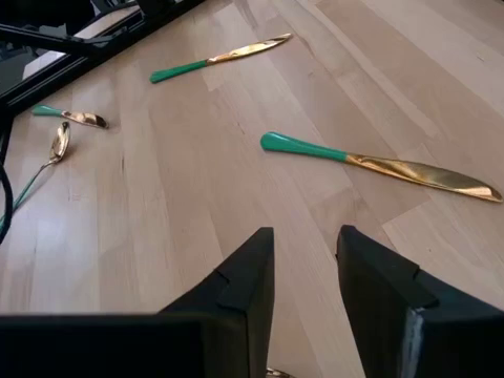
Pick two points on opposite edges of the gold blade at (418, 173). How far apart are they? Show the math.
True size ≈ 12.7 cm
Edges: (346, 156), (499, 192)
Size in pixels = √((499 - 346)² + (192 - 156)²) = 157 px
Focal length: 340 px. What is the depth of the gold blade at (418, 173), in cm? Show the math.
Distance from the camera = focal length · true size / size in pixels = 340 · 12.7 / 157 = 27.5 cm
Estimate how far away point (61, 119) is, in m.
0.578
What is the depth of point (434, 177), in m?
0.286
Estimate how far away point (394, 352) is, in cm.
6.7
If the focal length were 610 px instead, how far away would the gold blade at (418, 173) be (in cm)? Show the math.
Distance from the camera = focal length · true size / size in pixels = 610 · 12.7 / 157 = 49.3 cm
